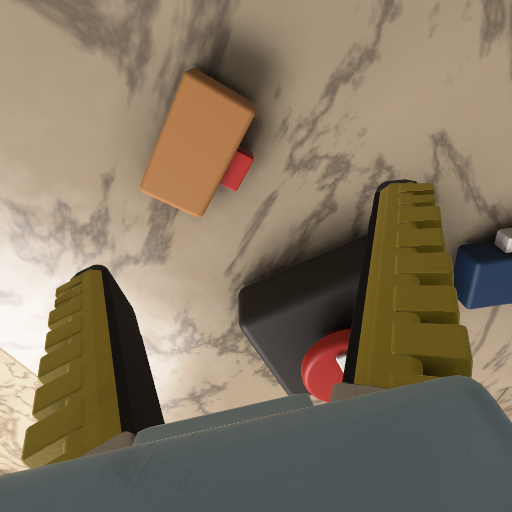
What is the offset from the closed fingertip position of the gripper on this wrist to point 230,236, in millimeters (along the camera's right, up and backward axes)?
(-15, 15, -132)

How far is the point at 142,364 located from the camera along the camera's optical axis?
0.110 metres

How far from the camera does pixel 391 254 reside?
0.293 feet

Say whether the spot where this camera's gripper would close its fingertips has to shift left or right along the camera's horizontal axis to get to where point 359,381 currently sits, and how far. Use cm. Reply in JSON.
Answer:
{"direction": "right", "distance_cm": 2.4}

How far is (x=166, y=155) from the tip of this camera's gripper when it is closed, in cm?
10.4

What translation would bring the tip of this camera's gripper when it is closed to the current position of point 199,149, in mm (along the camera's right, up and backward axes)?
(-29, 64, -67)

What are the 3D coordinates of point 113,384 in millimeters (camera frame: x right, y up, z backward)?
(-34, -31, -82)

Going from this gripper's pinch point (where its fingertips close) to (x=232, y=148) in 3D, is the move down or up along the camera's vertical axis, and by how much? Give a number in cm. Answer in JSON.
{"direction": "up", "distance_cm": 6.5}

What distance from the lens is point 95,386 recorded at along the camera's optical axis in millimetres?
80

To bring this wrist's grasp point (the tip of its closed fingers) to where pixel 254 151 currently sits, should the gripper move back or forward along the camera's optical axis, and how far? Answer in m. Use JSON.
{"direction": "forward", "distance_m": 0.098}

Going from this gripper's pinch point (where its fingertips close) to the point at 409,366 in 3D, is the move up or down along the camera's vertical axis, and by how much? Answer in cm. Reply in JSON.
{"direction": "down", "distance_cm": 2.1}

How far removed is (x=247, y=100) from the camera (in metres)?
0.210

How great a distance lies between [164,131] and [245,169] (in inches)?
2.13

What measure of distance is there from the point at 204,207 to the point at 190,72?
0.261ft

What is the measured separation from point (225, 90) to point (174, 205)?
3.06 inches

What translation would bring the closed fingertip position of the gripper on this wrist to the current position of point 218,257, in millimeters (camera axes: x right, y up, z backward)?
(-26, -2, -142)

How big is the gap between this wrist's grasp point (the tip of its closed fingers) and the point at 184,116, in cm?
10.5

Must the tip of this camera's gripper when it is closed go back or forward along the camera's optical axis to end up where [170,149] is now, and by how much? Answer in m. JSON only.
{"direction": "forward", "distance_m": 0.067}

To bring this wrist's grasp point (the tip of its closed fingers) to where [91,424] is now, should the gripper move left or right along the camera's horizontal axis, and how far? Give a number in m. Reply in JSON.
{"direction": "left", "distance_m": 0.030}

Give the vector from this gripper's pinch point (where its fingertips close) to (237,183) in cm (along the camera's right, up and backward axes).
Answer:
(-0.7, 4.7, -8.7)
